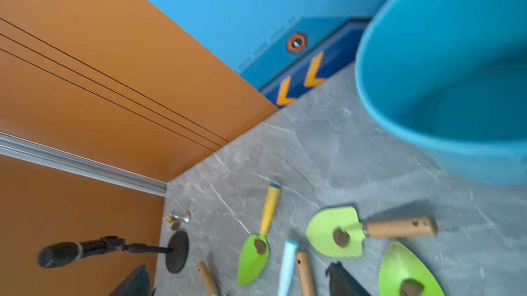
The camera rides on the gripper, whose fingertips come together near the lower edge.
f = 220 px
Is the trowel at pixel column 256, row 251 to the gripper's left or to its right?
right
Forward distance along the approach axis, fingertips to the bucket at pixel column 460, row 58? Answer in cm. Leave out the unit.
26.0
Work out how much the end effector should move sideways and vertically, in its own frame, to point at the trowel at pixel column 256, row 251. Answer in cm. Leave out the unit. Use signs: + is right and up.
3.4, -30.9
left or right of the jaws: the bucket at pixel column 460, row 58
right
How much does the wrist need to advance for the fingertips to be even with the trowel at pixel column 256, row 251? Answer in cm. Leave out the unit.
27.8
